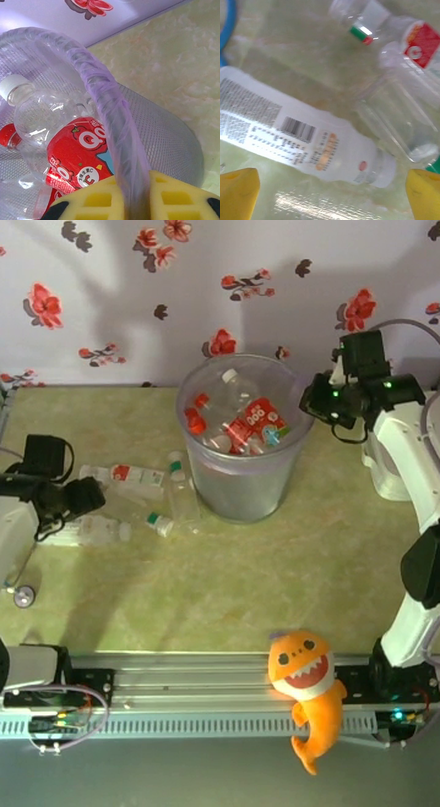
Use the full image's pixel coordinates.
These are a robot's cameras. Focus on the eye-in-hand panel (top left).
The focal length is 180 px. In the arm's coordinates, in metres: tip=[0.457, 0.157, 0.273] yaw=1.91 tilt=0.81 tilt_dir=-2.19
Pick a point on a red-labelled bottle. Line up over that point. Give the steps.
Red-labelled bottle: pixel (75, 152)
Where the gripper would land: (213, 155)
Error right in the image: about -0.072 m
Error up in the image: about 0.014 m
Image right, in the arm's axes = (cos(yaw), sin(yaw)) = (cos(1.91), sin(1.91)) = (-0.333, 0.943)
Image up, in the arm's axes = (-sin(yaw), cos(yaw)) = (-0.943, -0.333)
Move = error right * image right + error up * image up = -0.072 * (-0.333, 0.943) + 0.014 * (-0.943, -0.333) = (0.011, -0.073) m
New position = tip + move = (0.457, 0.157) + (0.011, -0.073) = (0.468, 0.084) m
Distance to move = sqrt(0.011^2 + (-0.073)^2) = 0.074 m
Lined up before moving (within 0.02 m)? 0.074 >= 0.02, so no
